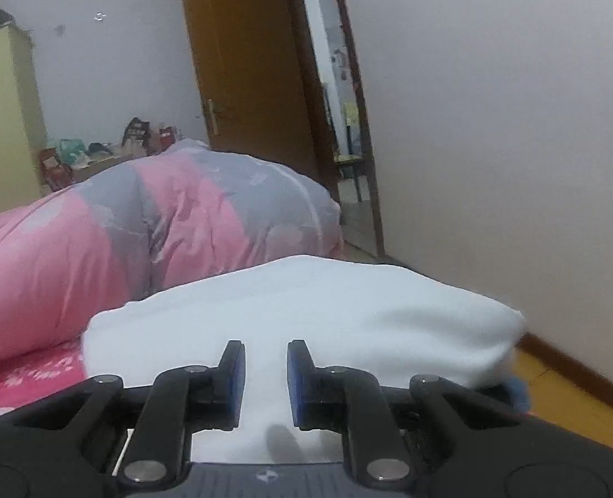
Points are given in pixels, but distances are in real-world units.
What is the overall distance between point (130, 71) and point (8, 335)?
2.045 m

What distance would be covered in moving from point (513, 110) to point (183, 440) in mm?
1223

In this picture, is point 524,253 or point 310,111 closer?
point 524,253

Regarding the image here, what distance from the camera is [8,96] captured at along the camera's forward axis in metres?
1.606

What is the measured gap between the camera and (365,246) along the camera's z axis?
2.251 meters

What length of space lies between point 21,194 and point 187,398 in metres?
2.204

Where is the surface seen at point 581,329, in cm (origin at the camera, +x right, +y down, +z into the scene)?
(78.0, 22.2, 96.9)

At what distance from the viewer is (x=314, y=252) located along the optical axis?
86.9 centimetres

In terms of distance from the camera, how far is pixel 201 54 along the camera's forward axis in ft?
6.377

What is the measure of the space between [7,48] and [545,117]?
2323mm

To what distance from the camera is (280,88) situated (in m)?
2.333

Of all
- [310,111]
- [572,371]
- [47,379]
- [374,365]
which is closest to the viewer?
[374,365]

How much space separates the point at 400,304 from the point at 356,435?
168 mm

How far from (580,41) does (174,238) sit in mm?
1023

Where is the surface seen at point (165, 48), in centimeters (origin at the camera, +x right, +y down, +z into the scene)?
(-81.1, -119.4, 215.7)

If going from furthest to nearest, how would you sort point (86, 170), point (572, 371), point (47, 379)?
1. point (86, 170)
2. point (572, 371)
3. point (47, 379)

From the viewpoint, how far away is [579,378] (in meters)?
0.995

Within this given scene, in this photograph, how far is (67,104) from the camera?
6.708 feet

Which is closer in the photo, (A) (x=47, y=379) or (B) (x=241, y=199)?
(A) (x=47, y=379)

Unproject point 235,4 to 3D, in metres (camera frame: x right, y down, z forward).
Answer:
(-0.372, -1.385, 2.033)

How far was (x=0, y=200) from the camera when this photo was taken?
5.550 ft

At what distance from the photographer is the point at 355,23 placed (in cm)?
165.6

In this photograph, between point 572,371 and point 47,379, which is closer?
point 47,379
